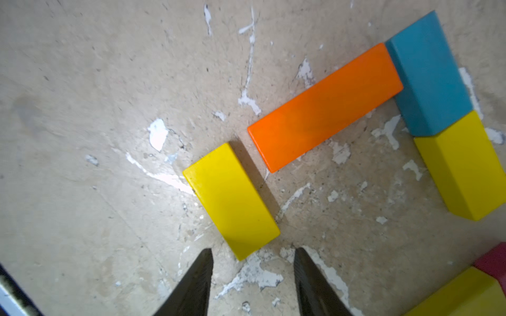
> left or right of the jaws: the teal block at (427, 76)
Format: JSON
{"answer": "right"}
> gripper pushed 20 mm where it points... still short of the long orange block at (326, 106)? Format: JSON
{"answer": true}
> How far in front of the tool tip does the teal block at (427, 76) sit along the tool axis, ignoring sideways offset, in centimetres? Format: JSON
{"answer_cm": 4.9}
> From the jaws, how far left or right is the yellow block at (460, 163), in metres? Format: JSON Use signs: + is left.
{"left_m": -0.126}
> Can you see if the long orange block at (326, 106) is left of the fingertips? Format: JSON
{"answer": false}
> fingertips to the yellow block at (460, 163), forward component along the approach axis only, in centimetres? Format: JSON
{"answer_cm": 3.3}
